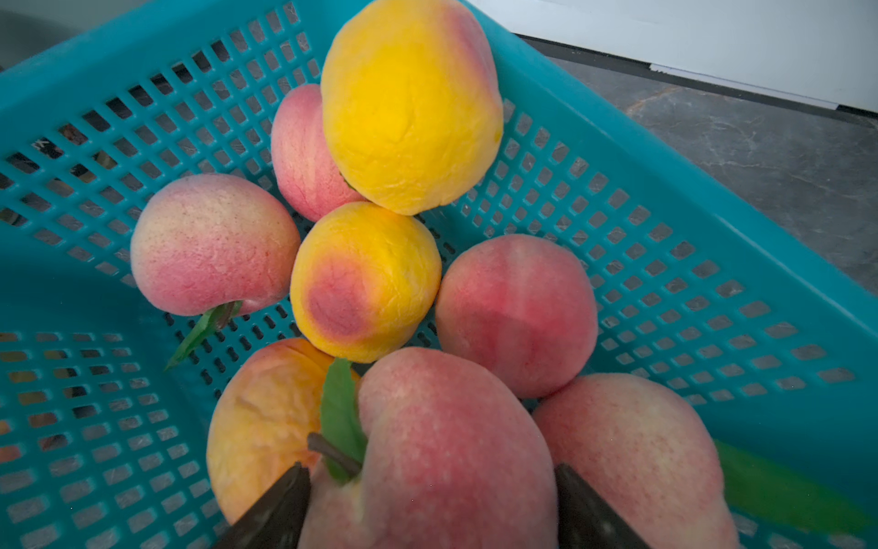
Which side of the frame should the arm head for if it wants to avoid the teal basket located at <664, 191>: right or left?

Left.

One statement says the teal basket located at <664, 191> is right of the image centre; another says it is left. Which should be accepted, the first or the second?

The first.

